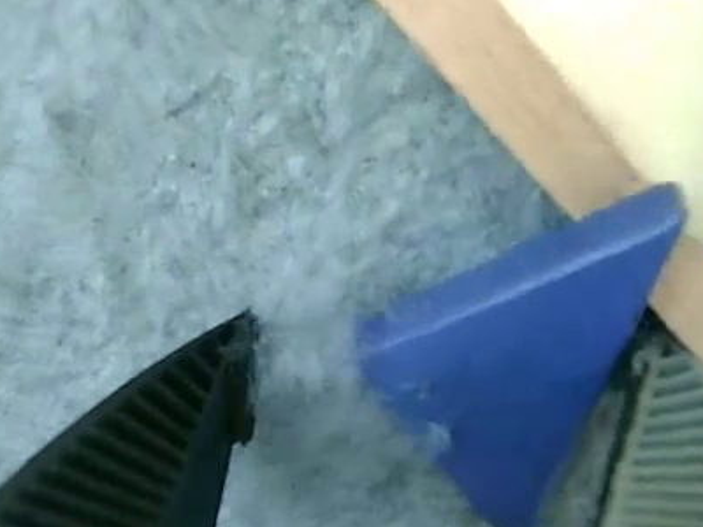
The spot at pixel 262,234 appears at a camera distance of 110 millimeters.
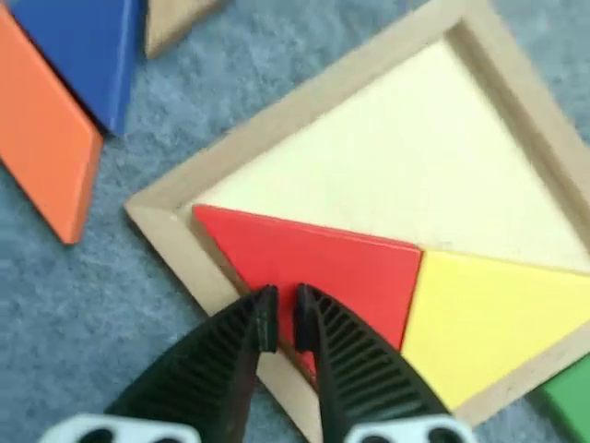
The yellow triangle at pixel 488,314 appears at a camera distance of 121 millimeters.
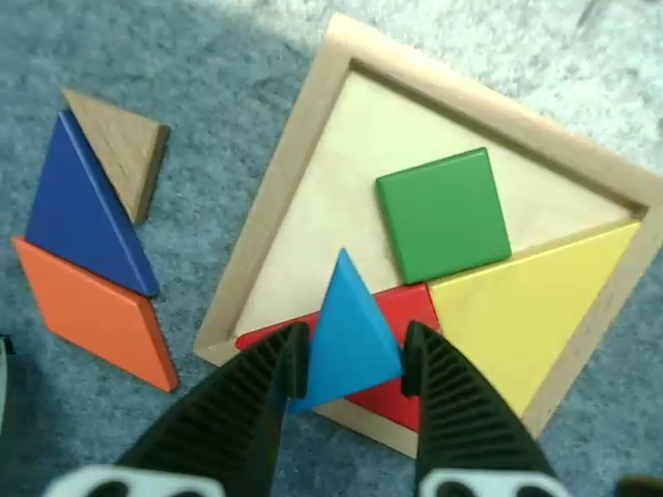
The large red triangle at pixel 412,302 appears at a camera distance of 149 millimeters.
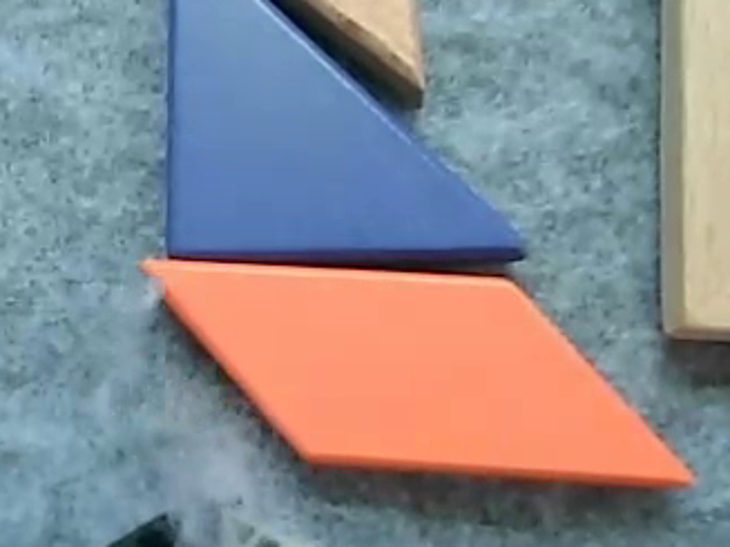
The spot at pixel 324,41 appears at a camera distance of 139 millimeters.
